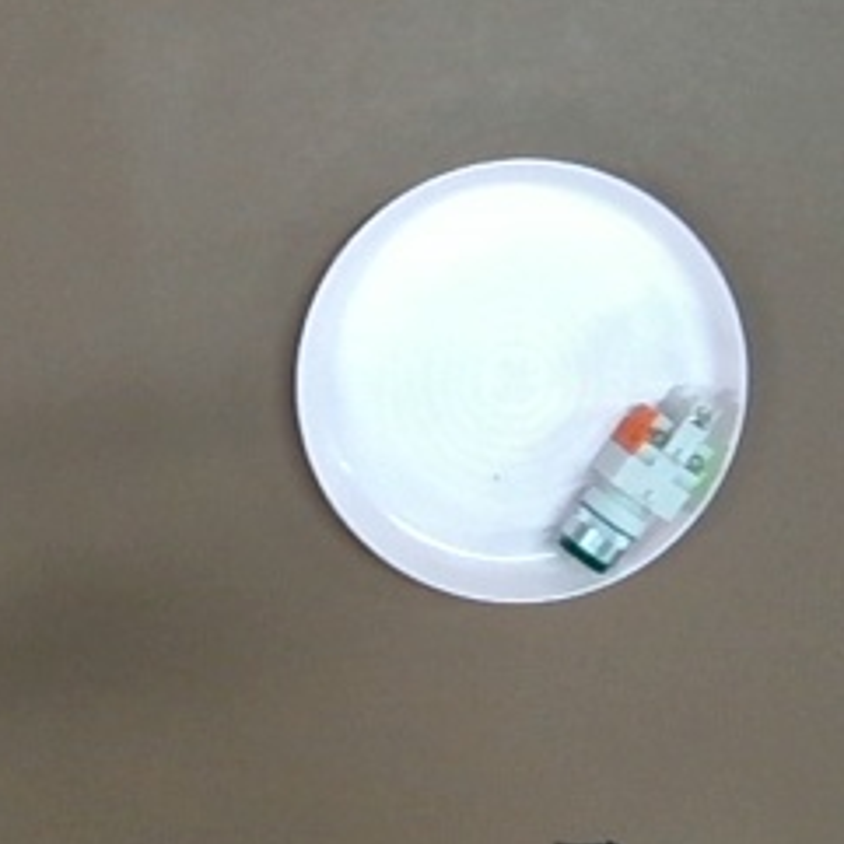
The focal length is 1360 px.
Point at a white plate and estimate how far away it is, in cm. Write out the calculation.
Location: (520, 302)
Edge pixels: (299, 381), (747, 381)
Apparent size = 747 - 299 = 448 px
True size ~ 18.4 cm
Distance = focal length * true size / apparent size = 1360 * 18.4 / 448 = 55.9 cm
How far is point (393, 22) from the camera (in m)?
0.560
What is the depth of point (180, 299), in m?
0.577
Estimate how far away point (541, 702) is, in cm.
59.1
